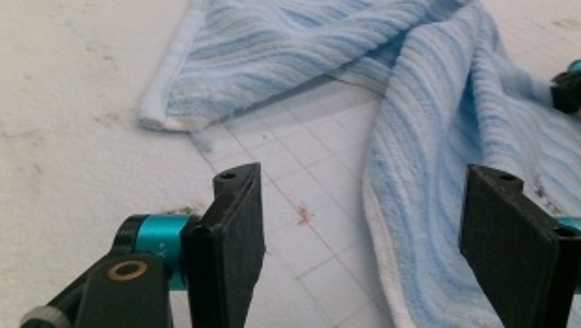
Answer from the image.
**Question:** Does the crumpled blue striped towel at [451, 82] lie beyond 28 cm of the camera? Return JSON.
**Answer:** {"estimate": false}

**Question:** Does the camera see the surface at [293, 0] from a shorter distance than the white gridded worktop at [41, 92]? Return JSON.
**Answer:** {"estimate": false}

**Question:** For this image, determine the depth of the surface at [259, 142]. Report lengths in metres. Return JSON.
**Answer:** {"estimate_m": 0.21}

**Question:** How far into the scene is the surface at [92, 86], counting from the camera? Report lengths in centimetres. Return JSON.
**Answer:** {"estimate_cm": 22}

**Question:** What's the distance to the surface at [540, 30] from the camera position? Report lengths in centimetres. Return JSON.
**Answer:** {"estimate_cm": 41}

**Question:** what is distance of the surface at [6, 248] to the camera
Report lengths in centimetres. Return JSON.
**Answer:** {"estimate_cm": 15}

